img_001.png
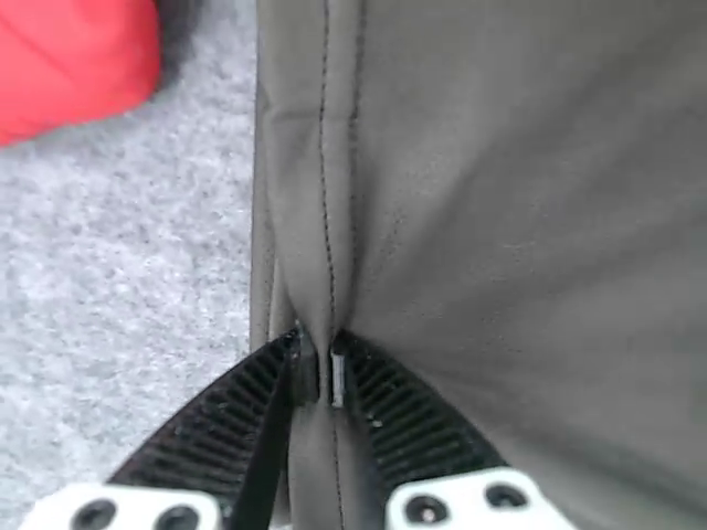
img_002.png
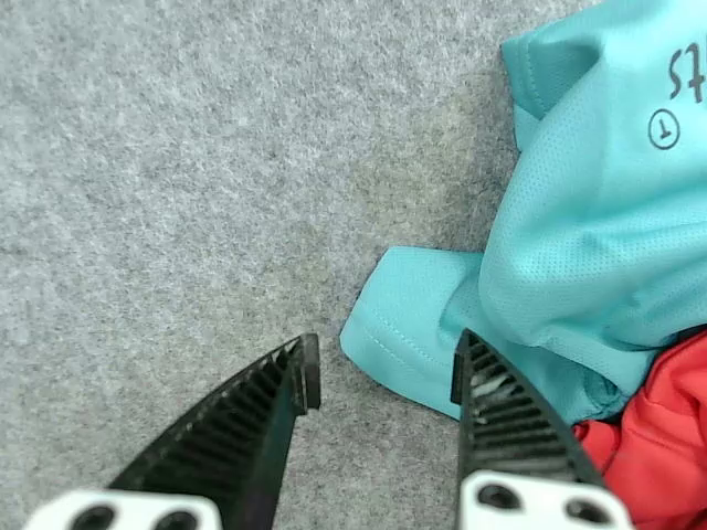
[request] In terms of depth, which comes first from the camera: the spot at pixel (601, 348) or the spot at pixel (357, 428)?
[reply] spot at pixel (601, 348)
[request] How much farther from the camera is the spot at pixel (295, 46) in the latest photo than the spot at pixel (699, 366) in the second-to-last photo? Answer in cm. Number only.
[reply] 5
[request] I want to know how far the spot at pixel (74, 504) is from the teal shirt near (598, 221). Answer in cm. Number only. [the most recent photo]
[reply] 14
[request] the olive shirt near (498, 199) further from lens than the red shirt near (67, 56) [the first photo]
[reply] yes
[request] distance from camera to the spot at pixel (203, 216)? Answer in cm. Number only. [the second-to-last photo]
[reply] 12
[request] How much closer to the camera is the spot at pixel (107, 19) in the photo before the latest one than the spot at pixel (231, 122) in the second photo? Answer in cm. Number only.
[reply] 9
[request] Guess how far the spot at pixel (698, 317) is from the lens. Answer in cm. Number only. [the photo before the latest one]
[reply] 12
